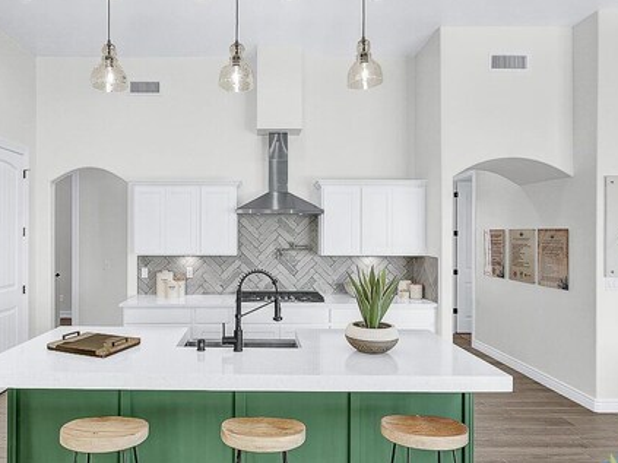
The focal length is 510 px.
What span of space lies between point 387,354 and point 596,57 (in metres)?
3.72

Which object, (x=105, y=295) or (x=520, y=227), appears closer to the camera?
(x=520, y=227)

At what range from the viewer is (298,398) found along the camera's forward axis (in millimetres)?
2533

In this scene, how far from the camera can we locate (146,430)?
7.22 ft

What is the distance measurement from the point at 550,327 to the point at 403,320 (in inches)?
63.0

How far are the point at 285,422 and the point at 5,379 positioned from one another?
126 centimetres

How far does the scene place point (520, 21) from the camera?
5103 mm

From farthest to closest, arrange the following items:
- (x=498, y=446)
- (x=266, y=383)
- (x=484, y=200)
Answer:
1. (x=484, y=200)
2. (x=498, y=446)
3. (x=266, y=383)

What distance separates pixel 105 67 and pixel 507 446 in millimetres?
3829

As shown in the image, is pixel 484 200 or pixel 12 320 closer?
pixel 12 320

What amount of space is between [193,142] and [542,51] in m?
3.63

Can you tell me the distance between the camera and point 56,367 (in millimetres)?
2241

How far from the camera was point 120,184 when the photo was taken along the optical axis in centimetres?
742

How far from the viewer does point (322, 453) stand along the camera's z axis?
2529 mm

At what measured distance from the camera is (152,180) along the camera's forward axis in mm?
5523

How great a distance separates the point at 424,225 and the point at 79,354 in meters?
3.87

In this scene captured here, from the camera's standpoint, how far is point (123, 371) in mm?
2207

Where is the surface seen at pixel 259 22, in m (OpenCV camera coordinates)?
(-0.48, -1.96, 4.87)

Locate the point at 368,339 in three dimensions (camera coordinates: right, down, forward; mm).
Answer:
(300, 553, 2617)

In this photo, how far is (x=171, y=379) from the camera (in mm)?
2193

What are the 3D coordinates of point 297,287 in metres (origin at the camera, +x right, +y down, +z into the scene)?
(-0.14, 0.63, 5.71)

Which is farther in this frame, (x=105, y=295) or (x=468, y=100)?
(x=105, y=295)

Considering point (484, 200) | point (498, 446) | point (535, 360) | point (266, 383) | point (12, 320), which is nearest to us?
point (266, 383)
